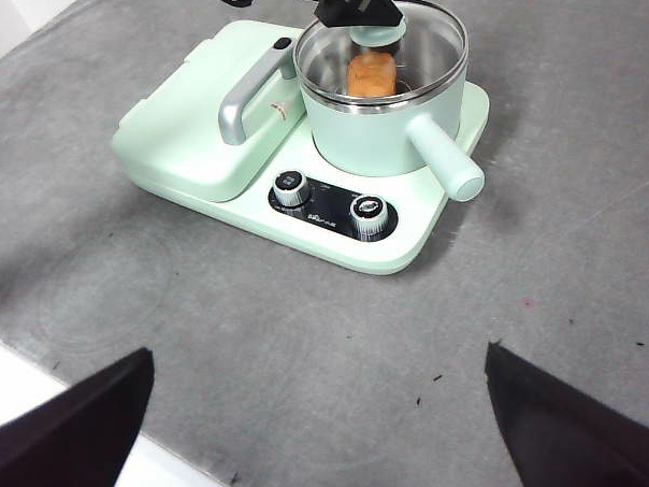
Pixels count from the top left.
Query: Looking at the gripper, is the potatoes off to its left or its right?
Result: Right for the potatoes.
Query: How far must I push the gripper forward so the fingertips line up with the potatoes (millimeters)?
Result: About 356 mm, forward only.
